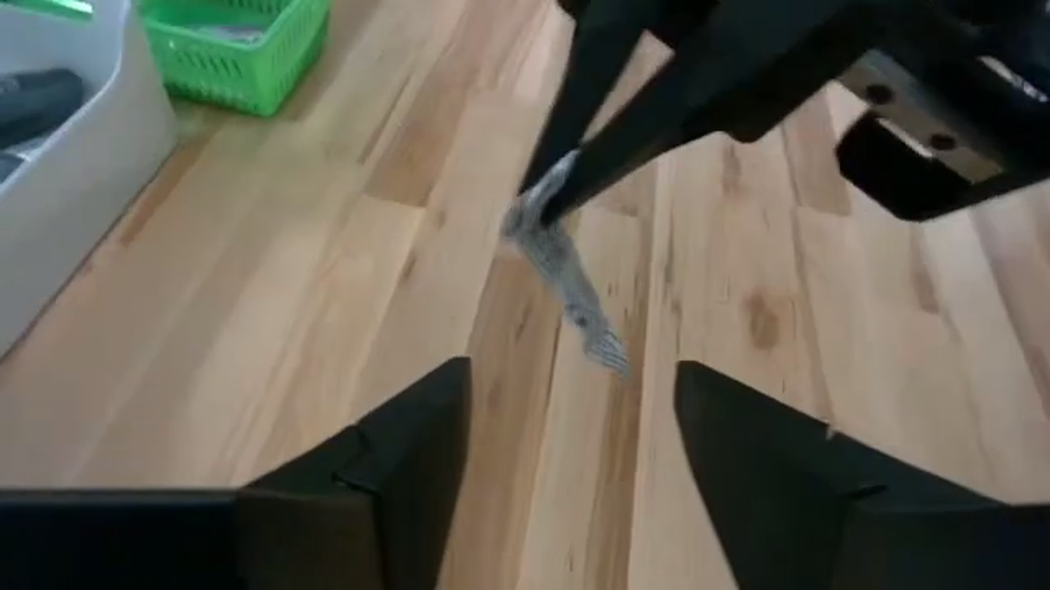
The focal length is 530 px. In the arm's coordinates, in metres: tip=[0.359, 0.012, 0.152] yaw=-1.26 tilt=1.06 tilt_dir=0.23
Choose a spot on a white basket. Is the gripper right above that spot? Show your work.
White basket: at (68, 194)
Spot straight below the gripper: (507, 562)
Error right in the picture ≈ -0.207 m
Error up in the picture ≈ 0.132 m
Picture right, in the arm's axes = (cos(yaw), sin(yaw)) = (cos(-1.26), sin(-1.26)) = (0.306, -0.952)
Picture up, in the arm's axes = (-sin(yaw), cos(yaw)) = (0.952, 0.306)
Move = error right × picture right + error up × picture up = -0.207 × (0.306, -0.952) + 0.132 × (0.952, 0.306) = (0.062, 0.237) m
New position = tip + move = (0.359, 0.012) + (0.062, 0.237) = (0.421, 0.249) m
Length of the move = √(0.062² + 0.237²) = 0.245 m
Lined up (within 0.02 m)? 0.245 ≥ 0.02, so no
